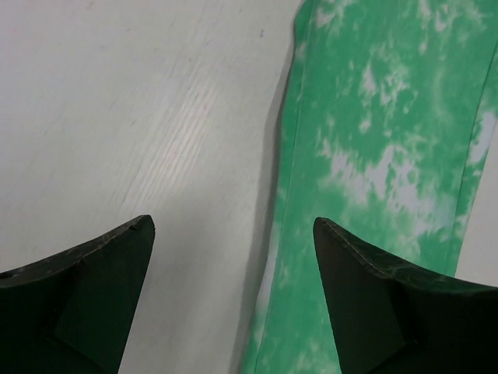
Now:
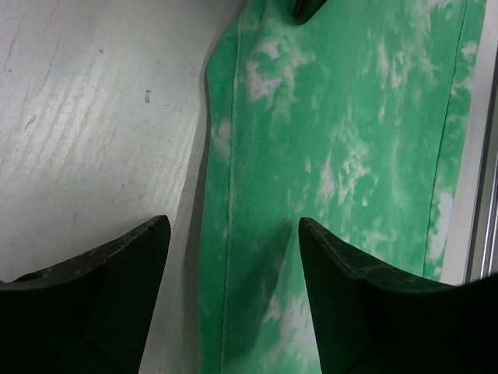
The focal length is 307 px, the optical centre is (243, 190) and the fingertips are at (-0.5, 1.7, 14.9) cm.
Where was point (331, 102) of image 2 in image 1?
[369, 28]
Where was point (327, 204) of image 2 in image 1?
[369, 98]
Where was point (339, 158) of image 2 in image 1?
[381, 71]
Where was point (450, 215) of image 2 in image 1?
[492, 130]
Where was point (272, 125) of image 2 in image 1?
[328, 38]
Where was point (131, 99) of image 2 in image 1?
[253, 34]
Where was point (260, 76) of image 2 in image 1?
[323, 14]
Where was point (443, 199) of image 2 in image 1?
[486, 118]
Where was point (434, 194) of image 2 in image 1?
[477, 114]
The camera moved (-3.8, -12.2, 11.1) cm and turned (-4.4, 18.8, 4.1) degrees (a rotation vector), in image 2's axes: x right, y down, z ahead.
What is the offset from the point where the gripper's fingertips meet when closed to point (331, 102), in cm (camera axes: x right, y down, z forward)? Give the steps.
Match in image 1: (369, 28)
Lens distortion: small
Without the rotation = (369, 28) rotated by (4.4, -18.8, -4.1) degrees = (253, 4)
Parallax in y = 4 - 102 = -98 px
Pixels from centre = 4 - 190 = -186 px
Depth = (focal length * move down - pixels from centre * move ahead) / parallax = (307 * (-12.2) - (-186) * 11.1) / (-98) = (-3745.4 - (-2064.6)) / (-98) = -1680.8 / (-98) = 17.2 cm
Right of the camera = (x - centre x) * depth / focal length = (331 - 243) * 17.2 / 307 = 4.9 cm
Down from the camera = (y - centre y) * depth / focal length = (102 - 190) * 17.2 / 307 = -4.9 cm
Offset = (right, down, depth) - fingertips = (4.9, -4.9, 17.2) - (-0.5, 1.7, 14.9) = (5.4, -6.6, 2.3) cm
Between the fingers? no
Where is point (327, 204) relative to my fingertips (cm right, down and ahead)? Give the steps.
Match in image 1: (369, 98)
Lens distortion: small
Without the rotation = (369, 98) rotated by (4.4, -18.8, -4.1) degrees = (256, 74)
Parallax in y = 74 - 204 = -130 px
Pixels from centre = 74 - 190 = -116 px
Depth = (focal length * move down - pixels from centre * move ahead) / parallax = (307 * (-12.2) - (-116) * 11.1) / (-130) = (-3745.4 - (-1287.6)) / (-130) = -2457.8 / (-130) = 18.9 cm
Right of the camera = (x - centre x) * depth / focal length = (327 - 243) * 18.9 / 307 = 5.2 cm
Down from the camera = (y - centre y) * depth / focal length = (204 - 190) * 18.9 / 307 = 0.9 cm
Offset = (right, down, depth) - fingertips = (5.2, 0.9, 18.9) - (-0.5, 1.7, 14.9) = (5.7, -0.8, 4.0) cm
Between the fingers? no
